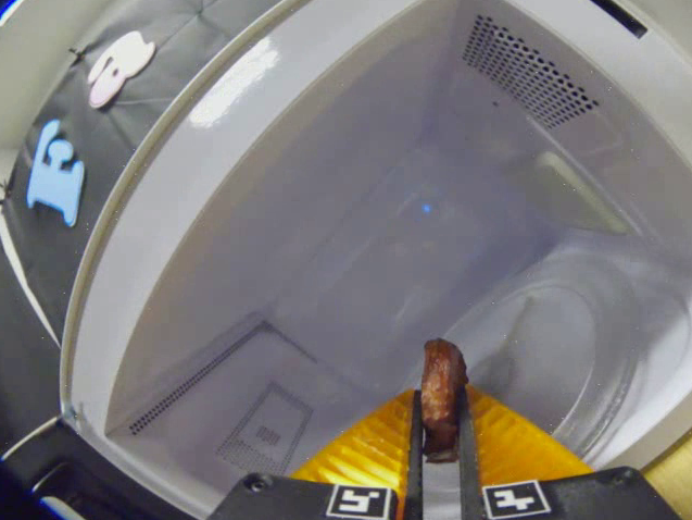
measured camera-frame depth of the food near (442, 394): 122 mm.
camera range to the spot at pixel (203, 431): 202 mm.
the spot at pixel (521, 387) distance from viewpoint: 188 mm.
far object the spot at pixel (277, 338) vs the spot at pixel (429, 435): The spot at pixel (277, 338).
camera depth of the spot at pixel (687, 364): 86 mm.
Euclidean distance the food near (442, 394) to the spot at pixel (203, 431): 179 mm.
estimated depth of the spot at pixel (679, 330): 101 mm.
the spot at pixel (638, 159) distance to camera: 87 mm.
